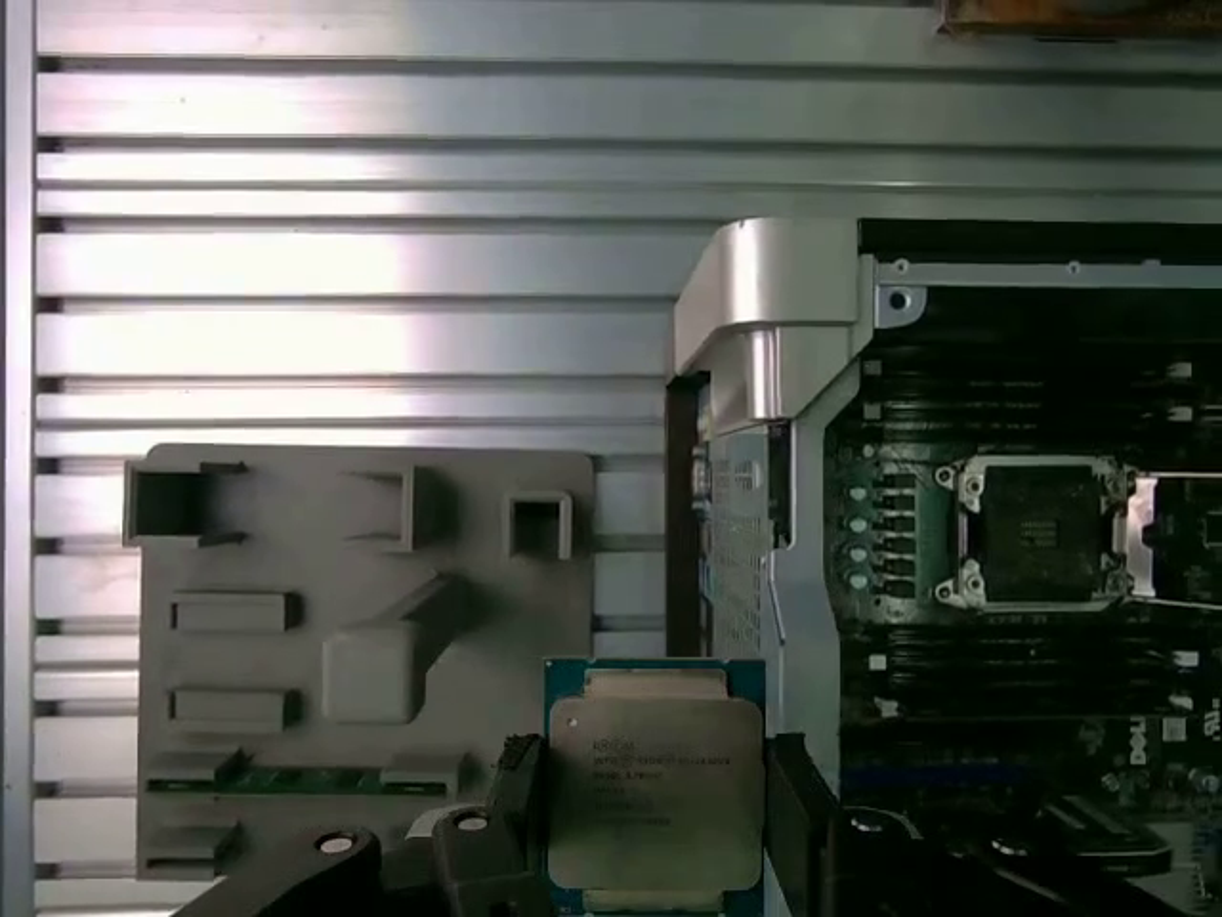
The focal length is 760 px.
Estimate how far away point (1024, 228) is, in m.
0.211
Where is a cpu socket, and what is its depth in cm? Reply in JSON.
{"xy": [1041, 516], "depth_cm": 36.2}
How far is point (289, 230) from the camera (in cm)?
37.4
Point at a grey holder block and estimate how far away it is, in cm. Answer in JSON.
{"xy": [375, 660], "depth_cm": 22.9}
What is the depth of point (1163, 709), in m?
0.350
